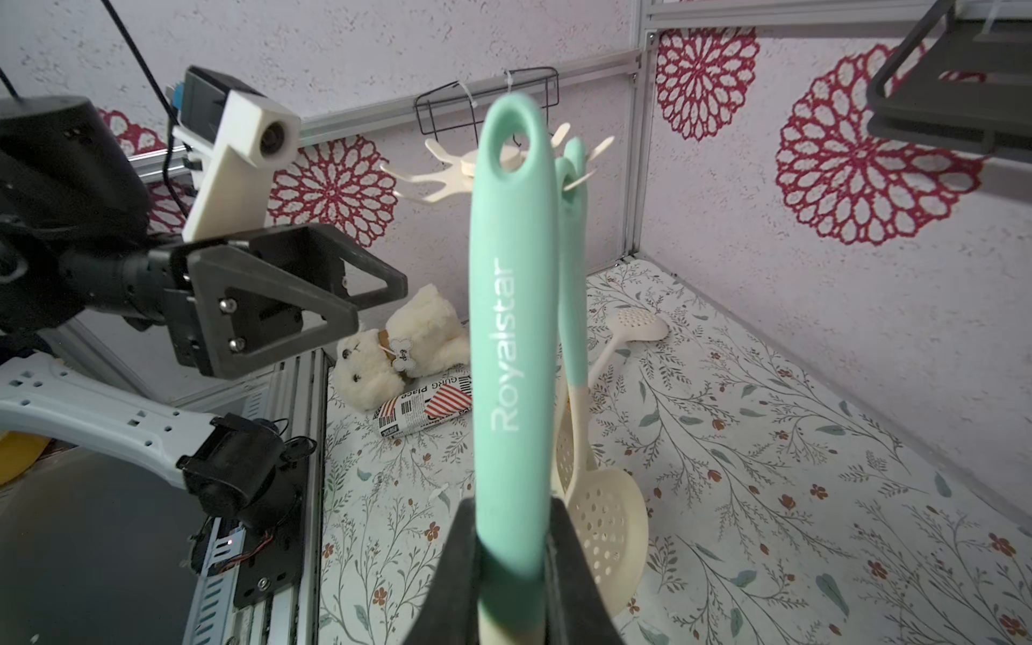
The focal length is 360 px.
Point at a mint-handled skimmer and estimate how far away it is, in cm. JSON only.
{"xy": [514, 292], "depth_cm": 6.5}
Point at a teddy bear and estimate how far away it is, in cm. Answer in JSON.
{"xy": [421, 343], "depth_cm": 59.1}
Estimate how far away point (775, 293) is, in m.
0.60
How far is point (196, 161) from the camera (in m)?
0.20
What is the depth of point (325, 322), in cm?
19.7
